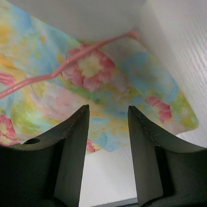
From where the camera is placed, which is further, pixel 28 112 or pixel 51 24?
pixel 28 112

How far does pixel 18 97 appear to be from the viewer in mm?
227

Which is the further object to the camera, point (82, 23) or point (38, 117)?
point (38, 117)

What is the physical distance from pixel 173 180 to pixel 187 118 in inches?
6.56

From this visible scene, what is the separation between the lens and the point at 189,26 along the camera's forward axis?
18.6 centimetres

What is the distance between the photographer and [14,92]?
8.87 inches

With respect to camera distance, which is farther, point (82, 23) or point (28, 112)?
point (28, 112)

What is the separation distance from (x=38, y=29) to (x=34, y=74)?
54 mm

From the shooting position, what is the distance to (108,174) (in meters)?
0.278

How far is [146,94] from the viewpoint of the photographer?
19.4 cm

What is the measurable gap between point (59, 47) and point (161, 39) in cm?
12.1

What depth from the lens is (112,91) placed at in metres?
0.195

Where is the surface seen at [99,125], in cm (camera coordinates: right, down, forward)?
(-0.5, 2.8, 21.9)

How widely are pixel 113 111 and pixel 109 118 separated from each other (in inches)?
0.46

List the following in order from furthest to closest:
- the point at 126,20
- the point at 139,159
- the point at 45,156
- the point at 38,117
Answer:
the point at 38,117, the point at 126,20, the point at 139,159, the point at 45,156

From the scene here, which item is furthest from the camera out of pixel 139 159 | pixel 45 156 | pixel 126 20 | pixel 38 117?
pixel 38 117

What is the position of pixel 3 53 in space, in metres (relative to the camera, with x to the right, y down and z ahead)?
(-0.122, -0.062, 0.203)

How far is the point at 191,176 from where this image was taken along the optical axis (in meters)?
0.043

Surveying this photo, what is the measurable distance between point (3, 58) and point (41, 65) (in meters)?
0.049

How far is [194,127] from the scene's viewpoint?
211 millimetres

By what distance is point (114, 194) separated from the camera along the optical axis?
282 mm

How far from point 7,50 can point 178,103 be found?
215 millimetres

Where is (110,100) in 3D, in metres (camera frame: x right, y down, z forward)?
(0.008, -0.005, 0.200)
